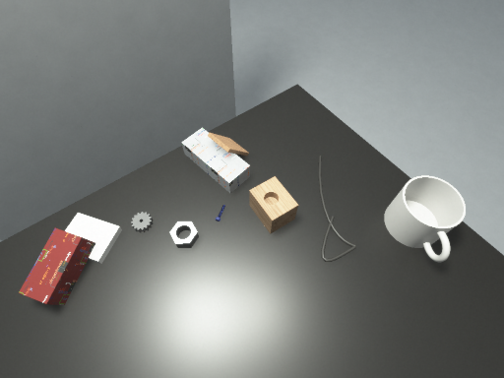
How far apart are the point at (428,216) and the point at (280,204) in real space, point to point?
about 265 mm
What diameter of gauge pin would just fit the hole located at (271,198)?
about 24 mm
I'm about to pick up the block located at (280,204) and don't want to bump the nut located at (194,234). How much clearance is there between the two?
about 103 mm
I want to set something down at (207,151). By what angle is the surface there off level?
about 0 deg
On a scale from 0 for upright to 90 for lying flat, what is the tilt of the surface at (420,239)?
about 0 deg
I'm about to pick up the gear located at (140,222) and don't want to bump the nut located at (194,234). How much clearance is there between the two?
about 42 mm
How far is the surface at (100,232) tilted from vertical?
about 90 deg
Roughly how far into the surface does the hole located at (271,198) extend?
about 17 mm
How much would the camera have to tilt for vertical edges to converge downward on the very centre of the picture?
about 31 deg
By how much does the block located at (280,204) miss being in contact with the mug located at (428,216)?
about 154 mm
